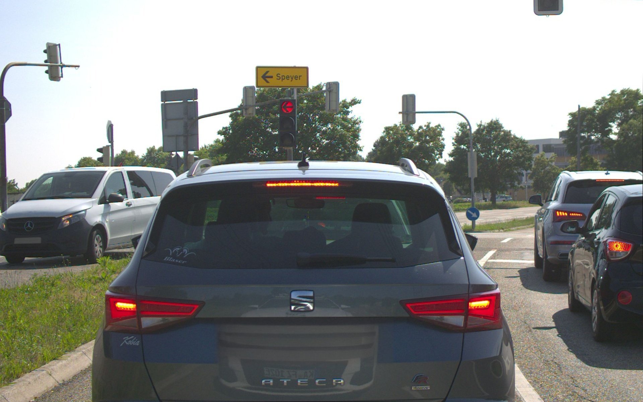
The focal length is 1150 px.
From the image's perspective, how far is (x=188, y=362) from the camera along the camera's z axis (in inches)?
172

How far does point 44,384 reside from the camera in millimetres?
8058

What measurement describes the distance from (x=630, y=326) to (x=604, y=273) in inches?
20.3

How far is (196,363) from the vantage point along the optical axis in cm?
434

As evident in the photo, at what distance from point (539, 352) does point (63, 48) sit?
109 ft

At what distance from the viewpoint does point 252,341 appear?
14.6ft

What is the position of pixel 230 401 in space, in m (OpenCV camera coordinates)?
(-0.34, 0.77, 4.32)

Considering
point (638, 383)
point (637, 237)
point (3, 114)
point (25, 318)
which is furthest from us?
point (3, 114)

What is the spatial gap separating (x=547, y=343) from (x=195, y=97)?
143 feet

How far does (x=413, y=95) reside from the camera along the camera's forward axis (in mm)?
51746

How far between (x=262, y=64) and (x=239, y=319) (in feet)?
73.9

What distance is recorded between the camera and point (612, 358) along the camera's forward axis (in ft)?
32.6

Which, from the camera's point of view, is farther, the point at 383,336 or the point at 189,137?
the point at 189,137

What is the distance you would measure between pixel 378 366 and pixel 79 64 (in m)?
38.1

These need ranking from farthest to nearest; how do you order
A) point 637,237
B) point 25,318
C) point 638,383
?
point 25,318 > point 637,237 > point 638,383

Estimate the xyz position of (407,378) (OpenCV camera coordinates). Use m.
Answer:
(0.34, 0.68, 4.34)

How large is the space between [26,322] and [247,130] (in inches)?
2303

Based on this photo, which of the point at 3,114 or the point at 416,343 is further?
the point at 3,114

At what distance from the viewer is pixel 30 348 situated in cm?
913

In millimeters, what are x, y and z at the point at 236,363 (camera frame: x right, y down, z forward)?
(-303, 605, 4197)

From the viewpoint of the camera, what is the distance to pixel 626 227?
10.5 m

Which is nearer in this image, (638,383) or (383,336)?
(383,336)

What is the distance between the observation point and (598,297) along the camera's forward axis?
10.5m
